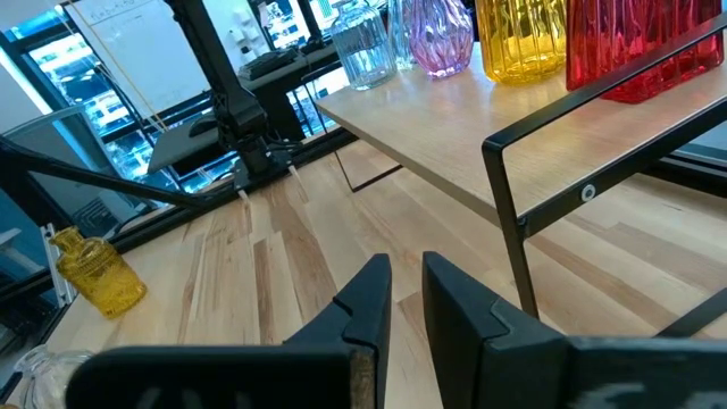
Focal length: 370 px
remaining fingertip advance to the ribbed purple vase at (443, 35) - 11.0 in.
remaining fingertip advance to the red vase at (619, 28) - 4.4 in.
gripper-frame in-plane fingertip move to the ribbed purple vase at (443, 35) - Right by 2.2 in, then up by 3.3 in.
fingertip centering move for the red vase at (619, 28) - Right by 4.6 in, then up by 2.9 in.
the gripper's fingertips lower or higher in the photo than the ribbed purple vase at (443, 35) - Lower.
